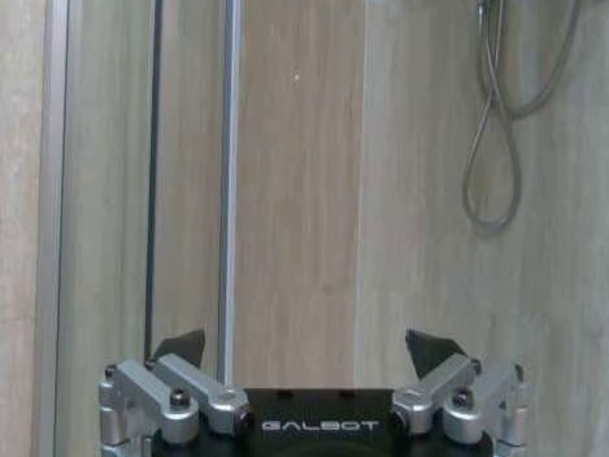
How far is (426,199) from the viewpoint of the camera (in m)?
1.11

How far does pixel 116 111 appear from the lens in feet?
2.48

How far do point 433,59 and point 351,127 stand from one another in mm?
262

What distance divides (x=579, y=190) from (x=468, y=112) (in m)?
0.27

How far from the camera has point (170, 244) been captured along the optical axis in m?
0.86

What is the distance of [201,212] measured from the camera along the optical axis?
0.91 m

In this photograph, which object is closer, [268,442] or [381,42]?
[268,442]

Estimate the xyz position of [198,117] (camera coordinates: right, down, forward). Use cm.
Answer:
(-23.0, -17.9, 89.1)

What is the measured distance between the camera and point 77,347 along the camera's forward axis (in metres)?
0.73

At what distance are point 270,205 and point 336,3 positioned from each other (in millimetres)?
482

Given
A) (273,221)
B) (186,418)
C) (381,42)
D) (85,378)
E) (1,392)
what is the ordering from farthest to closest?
(381,42) → (273,221) → (85,378) → (1,392) → (186,418)

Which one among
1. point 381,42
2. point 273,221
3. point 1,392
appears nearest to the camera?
point 1,392

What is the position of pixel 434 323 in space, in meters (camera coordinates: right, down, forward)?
(0.323, 0.179, 1.085)

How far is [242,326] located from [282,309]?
0.13 metres

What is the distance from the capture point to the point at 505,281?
0.97m

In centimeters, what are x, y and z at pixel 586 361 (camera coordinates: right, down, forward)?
(55.2, 19.5, 86.2)

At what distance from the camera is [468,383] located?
0.16 meters

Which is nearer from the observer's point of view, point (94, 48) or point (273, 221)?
point (94, 48)

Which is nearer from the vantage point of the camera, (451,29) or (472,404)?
(472,404)

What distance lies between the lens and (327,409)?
0.15 m

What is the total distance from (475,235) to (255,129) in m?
0.56

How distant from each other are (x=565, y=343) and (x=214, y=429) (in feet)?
3.09

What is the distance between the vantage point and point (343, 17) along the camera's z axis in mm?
1193
